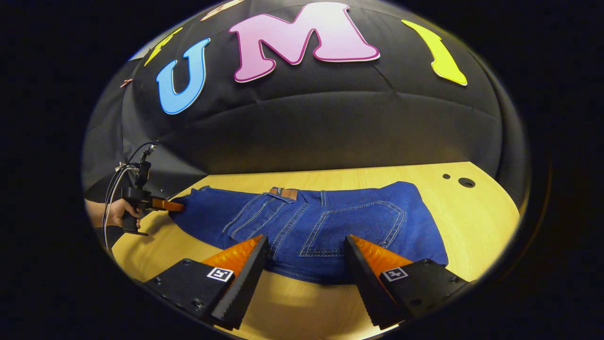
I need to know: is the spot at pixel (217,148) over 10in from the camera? Yes.
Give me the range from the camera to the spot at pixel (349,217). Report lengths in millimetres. 220mm.
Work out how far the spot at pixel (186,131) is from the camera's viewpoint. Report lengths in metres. 0.466m.
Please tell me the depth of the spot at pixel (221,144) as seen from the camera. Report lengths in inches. 18.9in.
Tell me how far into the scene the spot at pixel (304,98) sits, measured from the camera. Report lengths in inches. 13.1in.
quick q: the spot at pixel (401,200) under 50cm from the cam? Yes.
